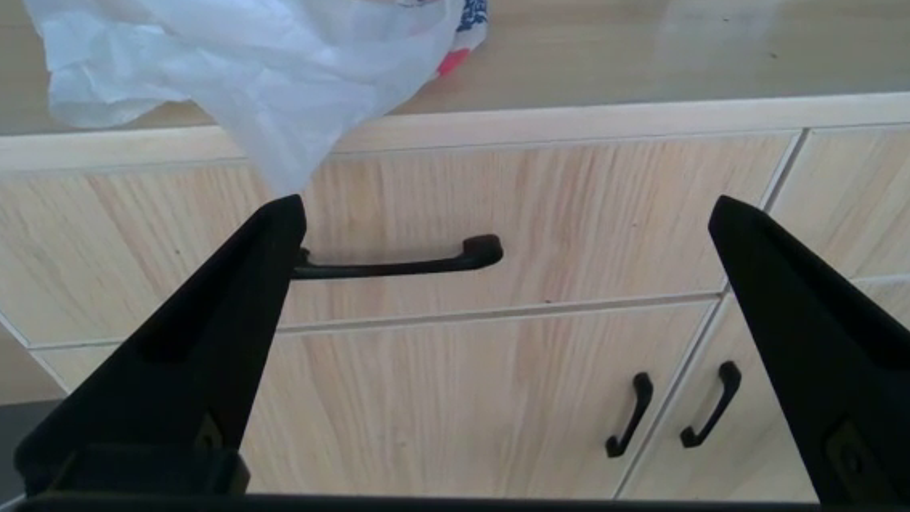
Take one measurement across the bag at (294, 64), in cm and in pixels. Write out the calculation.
Physical span ~ 15.6 cm
Edge pixels: (47, 64), (458, 64)
Span in pixels = 458 - 47 = 411 px
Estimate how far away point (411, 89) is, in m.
0.20
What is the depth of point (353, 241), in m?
0.27
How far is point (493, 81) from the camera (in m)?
0.25
